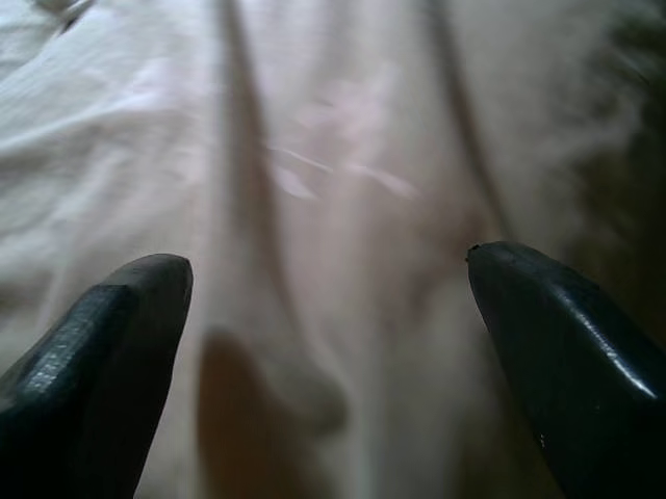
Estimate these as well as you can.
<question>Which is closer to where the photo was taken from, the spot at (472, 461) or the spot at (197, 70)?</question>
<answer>the spot at (472, 461)</answer>
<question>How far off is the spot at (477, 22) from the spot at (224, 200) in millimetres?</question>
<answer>121 mm</answer>
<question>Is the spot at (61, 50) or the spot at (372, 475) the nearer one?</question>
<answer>the spot at (372, 475)</answer>
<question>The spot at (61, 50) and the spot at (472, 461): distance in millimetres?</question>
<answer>279 mm</answer>
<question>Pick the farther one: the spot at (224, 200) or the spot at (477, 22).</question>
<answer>the spot at (477, 22)</answer>
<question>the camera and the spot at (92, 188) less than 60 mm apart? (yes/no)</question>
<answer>no</answer>
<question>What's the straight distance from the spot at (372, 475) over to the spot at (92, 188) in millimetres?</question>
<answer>141 mm</answer>
